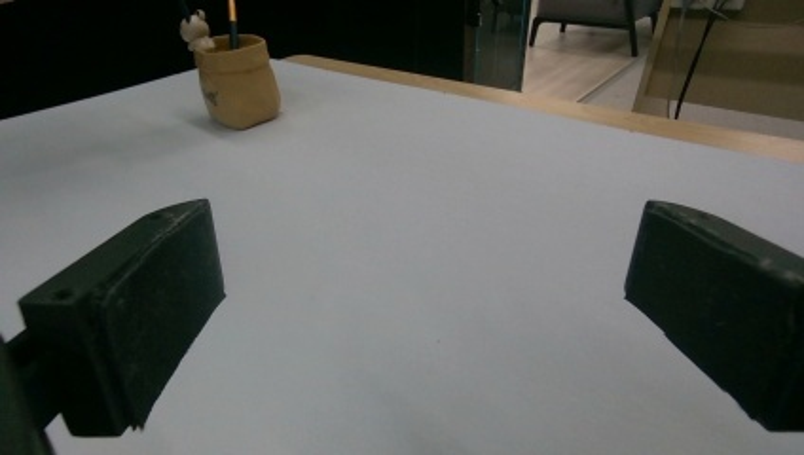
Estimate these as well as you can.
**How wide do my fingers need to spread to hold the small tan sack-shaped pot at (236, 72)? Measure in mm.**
72 mm.

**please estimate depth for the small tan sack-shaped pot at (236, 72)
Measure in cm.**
39.0 cm.

